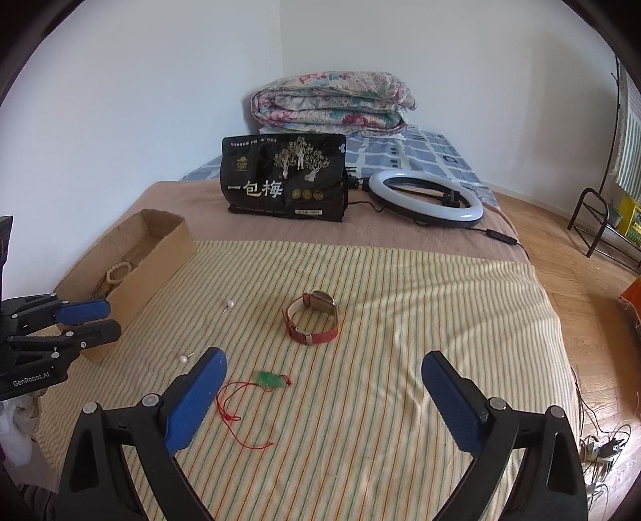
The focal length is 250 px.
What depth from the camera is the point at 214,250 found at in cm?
36.7

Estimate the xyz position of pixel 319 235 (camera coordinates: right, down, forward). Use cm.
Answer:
(-0.4, -6.8, 38.7)

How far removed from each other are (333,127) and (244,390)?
3.604 feet

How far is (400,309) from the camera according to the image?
0.890 ft

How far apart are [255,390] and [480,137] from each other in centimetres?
171.3

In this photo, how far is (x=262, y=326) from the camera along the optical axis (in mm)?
263

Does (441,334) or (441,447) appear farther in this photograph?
(441,334)

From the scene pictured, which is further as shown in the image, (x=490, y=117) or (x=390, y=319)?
(x=490, y=117)

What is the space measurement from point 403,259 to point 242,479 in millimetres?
327

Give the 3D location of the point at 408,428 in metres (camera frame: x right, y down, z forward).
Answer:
(0.075, 0.131, 0.179)

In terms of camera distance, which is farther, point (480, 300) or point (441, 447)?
point (480, 300)

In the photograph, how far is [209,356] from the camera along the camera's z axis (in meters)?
0.093

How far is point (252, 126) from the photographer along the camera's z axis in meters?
1.057

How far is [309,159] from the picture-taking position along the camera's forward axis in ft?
1.209

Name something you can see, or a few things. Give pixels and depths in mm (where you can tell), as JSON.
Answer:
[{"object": "red-strapped watch", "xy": [315, 317], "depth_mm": 272}, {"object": "folded floral quilt", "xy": [332, 102], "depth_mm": 881}, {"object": "red cord", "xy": [289, 382]}, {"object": "ring light", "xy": [424, 196]}, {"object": "cardboard box", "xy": [160, 256], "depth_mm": 290}]

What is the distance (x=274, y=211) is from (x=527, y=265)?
0.457m

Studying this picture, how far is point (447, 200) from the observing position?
445mm

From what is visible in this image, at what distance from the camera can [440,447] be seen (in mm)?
161
